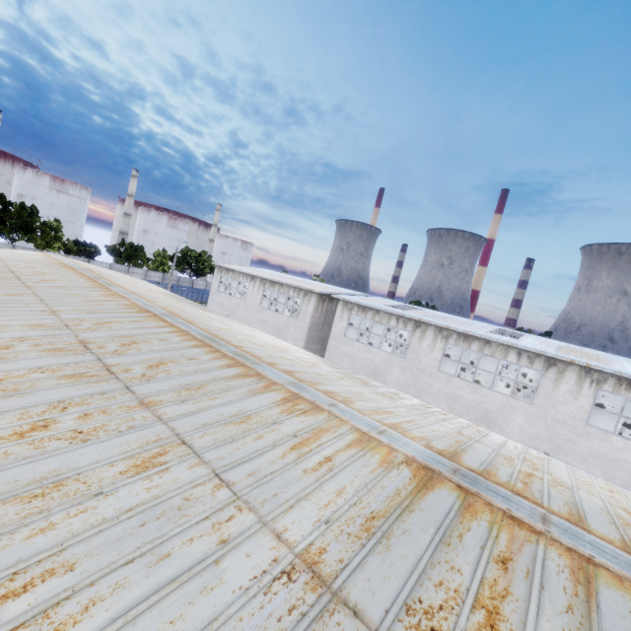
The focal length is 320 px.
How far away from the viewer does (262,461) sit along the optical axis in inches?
206

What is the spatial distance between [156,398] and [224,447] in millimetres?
2152

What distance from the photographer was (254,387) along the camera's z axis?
7875 millimetres

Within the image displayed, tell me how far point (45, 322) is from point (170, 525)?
916 centimetres

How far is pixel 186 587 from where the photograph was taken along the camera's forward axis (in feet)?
10.5

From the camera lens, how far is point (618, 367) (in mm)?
17219

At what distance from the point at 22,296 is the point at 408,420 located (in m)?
14.7

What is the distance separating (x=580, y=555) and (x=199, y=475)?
557cm

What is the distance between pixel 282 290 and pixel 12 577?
28.9 m

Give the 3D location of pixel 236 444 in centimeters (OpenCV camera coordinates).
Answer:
(-140, 227, 556)

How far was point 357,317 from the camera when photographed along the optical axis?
29906mm

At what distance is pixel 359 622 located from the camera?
124 inches

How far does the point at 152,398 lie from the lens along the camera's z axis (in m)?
6.54

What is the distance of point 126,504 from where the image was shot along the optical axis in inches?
157

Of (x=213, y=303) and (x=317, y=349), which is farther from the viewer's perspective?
(x=213, y=303)

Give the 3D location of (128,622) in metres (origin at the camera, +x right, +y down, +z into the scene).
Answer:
(-1.67, 2.75, 2.82)

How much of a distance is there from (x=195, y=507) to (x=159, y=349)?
613 centimetres

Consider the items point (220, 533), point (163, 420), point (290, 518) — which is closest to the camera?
point (220, 533)

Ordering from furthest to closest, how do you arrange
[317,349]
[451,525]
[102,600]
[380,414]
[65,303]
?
[317,349] > [65,303] > [380,414] > [451,525] > [102,600]

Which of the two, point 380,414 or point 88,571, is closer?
point 88,571

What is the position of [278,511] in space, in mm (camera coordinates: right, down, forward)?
(-504, 2670, 4305)

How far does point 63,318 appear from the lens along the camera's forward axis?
34.1 feet

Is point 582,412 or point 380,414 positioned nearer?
point 380,414
